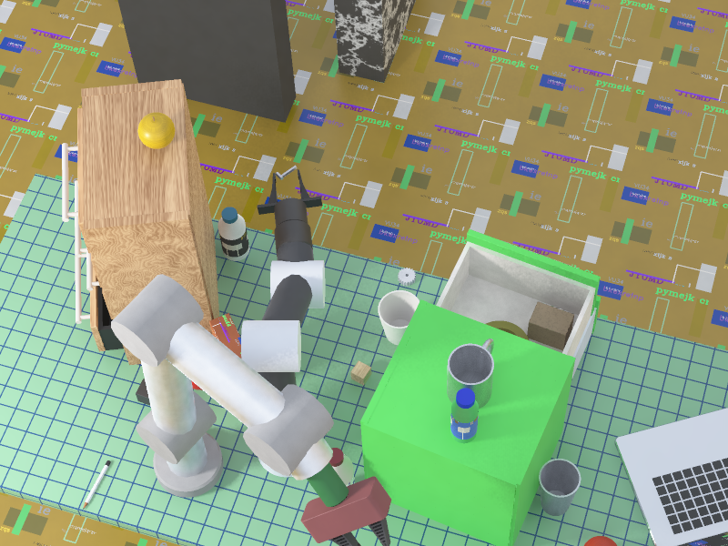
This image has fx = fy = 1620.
depth check: the bottle at <464, 416> vs the cup at <397, 313>, which is farther

The cup

I'd like the distance from the camera to the surface at <282, 239>. Give it in cm.

289 cm

How far does the camera sit from the surface at <449, 338> in cm?

275 cm

Can you see whether the surface at <313, 472> or the pencil at <96, 483> is farther from the camera?

The pencil at <96, 483>

Determine whether the surface at <636, 460> is located at a distance greater than 470 cm from the camera. (Y/N)

N

The pencil at <96, 483> from the cup at <397, 313>, distance in cm?

64 cm

